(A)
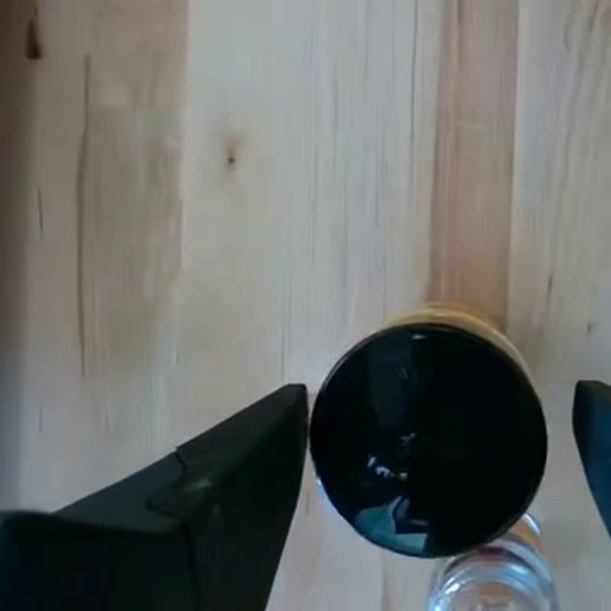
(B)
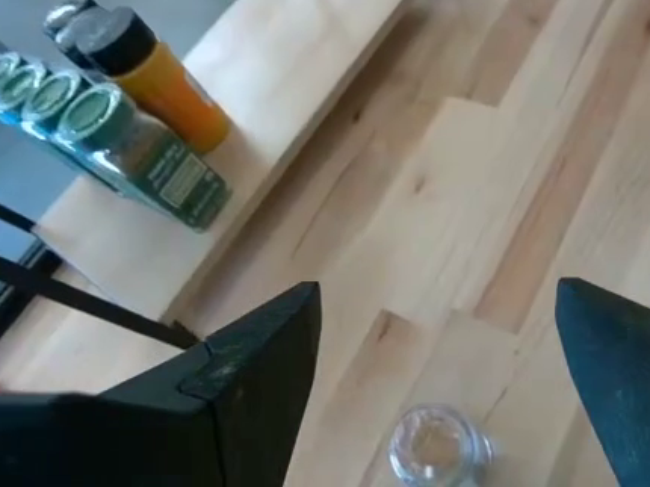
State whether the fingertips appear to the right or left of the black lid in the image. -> right
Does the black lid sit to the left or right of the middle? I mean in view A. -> right
